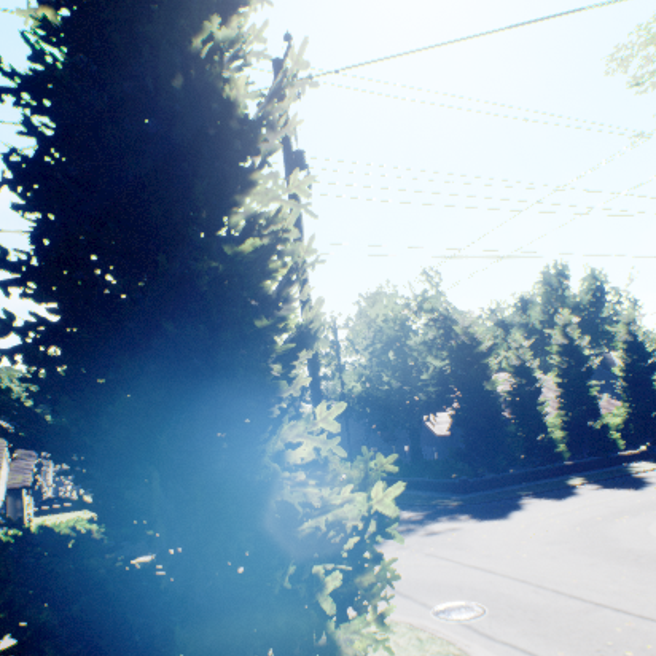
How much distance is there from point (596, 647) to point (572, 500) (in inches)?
616

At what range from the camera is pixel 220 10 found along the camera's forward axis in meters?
7.37

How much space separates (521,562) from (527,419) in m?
19.5

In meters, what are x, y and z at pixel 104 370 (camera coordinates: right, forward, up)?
(-2.49, 5.69, -0.50)

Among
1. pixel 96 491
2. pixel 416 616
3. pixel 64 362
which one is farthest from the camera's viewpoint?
pixel 416 616

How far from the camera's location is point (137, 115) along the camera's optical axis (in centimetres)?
597

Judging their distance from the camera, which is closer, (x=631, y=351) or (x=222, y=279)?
(x=222, y=279)

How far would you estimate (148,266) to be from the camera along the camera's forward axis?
6031 mm

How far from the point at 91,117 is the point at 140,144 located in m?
0.61

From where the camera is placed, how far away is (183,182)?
7.00 m

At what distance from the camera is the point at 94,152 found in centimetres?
639

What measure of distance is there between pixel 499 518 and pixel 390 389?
16025 millimetres

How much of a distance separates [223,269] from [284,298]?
161 cm

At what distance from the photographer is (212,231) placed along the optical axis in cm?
705

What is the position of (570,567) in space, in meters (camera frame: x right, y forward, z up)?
(6.28, 12.44, -6.22)

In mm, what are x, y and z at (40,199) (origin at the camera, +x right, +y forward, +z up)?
(-2838, 5259, 1227)

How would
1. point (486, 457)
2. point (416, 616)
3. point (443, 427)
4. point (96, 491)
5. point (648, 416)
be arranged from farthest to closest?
point (443, 427) > point (648, 416) > point (486, 457) > point (416, 616) > point (96, 491)

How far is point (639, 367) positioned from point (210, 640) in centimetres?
3968

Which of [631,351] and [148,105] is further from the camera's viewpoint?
[631,351]

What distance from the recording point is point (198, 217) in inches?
222

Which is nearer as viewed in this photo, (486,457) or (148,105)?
(148,105)

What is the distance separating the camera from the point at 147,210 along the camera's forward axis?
6.49 m

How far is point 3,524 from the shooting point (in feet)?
16.5
